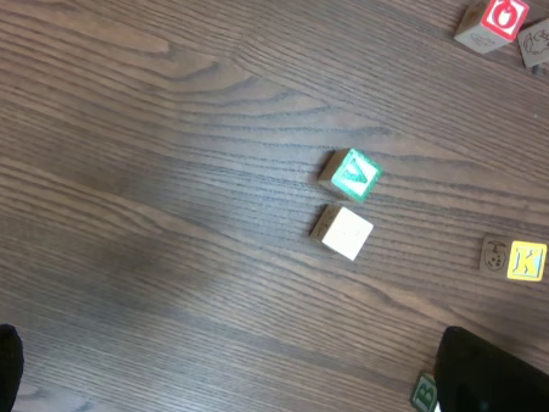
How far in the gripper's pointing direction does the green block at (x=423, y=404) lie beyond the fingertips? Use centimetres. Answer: 14.3
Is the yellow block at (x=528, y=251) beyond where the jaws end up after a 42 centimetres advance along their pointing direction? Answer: no
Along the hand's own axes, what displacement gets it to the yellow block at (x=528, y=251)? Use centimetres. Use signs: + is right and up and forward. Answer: 23.7, -9.1, 18.7
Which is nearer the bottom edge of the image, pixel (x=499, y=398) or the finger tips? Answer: pixel (x=499, y=398)
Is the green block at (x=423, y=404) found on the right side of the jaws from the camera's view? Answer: yes
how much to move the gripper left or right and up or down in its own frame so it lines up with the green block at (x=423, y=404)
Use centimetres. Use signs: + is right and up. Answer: 16.1, -20.7
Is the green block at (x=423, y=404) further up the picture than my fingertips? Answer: no
